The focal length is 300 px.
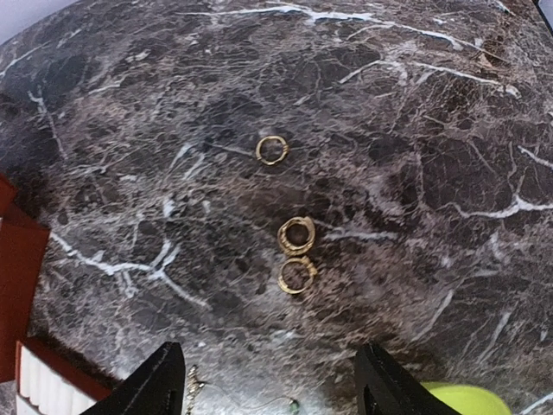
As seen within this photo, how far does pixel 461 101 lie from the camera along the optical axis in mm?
188

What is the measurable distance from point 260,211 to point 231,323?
7.7cm

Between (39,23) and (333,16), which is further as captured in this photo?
(39,23)

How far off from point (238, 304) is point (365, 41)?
0.748ft

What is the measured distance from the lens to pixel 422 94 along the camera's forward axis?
195 millimetres

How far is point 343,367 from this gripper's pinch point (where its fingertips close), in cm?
10.0

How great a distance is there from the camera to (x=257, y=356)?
17.6cm

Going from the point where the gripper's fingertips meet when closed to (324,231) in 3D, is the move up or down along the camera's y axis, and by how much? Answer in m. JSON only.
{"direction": "up", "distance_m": 0.037}

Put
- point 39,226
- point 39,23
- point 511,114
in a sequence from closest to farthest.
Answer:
point 511,114 < point 39,226 < point 39,23

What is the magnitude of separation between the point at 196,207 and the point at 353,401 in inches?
6.74

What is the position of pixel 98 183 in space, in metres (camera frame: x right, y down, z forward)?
(-0.145, -0.021, 0.224)

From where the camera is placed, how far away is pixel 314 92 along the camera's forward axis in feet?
0.684

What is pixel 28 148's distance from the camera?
0.256 m

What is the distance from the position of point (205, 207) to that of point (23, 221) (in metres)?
0.172

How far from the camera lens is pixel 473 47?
0.642 ft

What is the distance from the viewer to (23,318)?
20.4 centimetres

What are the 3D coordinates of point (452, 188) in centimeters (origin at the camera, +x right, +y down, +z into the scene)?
(12.7, -1.4, 17.7)

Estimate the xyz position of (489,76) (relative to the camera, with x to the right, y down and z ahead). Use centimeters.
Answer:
(19.0, -11.3, 18.8)

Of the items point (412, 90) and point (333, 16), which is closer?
point (412, 90)

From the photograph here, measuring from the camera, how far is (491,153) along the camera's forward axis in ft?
0.579

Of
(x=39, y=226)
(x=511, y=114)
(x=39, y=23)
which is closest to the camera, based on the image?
(x=511, y=114)

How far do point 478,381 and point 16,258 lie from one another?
14.76 inches

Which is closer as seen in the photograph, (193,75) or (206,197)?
(206,197)

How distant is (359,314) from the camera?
172 millimetres

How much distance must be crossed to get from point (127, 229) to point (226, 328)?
4.17 inches

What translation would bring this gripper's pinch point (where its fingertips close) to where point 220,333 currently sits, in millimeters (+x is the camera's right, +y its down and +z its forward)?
(-32, 31, 90)

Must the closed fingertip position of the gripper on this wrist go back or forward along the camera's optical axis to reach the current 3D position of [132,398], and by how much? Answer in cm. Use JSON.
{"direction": "back", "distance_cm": 3.5}
